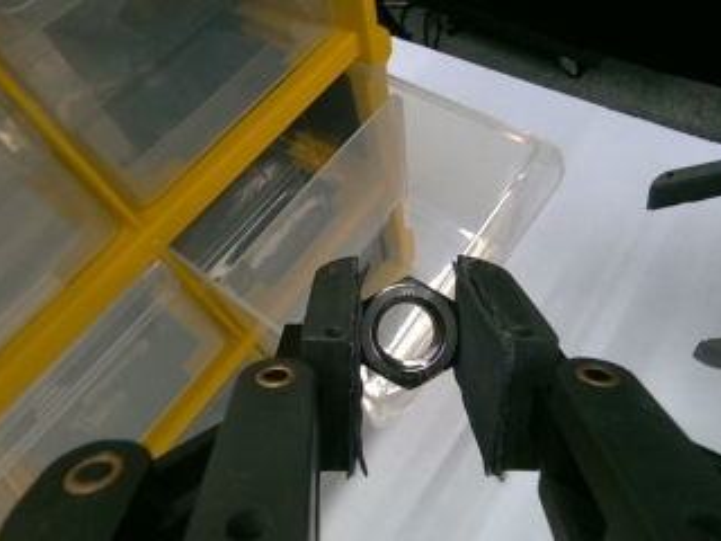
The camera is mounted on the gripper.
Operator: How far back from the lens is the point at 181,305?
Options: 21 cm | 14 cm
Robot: 21 cm
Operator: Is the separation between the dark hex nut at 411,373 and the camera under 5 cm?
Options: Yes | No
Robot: No
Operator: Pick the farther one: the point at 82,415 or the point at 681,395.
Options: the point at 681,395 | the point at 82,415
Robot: the point at 681,395
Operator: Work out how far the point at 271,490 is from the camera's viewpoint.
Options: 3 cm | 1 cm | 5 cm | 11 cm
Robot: 5 cm
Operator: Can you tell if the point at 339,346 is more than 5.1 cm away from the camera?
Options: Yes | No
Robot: Yes
